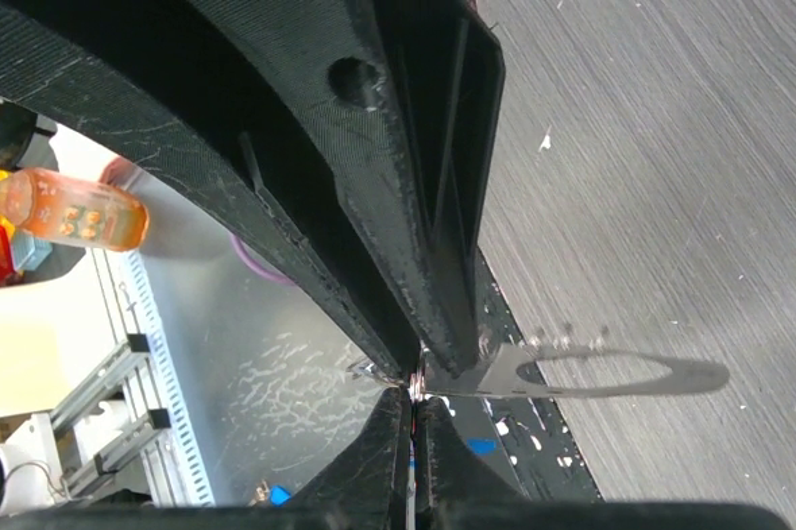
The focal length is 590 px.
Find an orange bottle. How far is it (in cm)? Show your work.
Pixel: (74, 212)
Endpoints: (48, 238), (64, 176)
Size in pixels = √((64 - 48)² + (238 - 176)²) = 64 px
Real size ≈ 8.3 cm
Distance from the camera = focal length × real size / size in pixels = 590 × 8.3 / 64 = 76.5 cm
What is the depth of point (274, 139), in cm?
11.1
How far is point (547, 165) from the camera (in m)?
0.511
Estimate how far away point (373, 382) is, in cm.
60.4
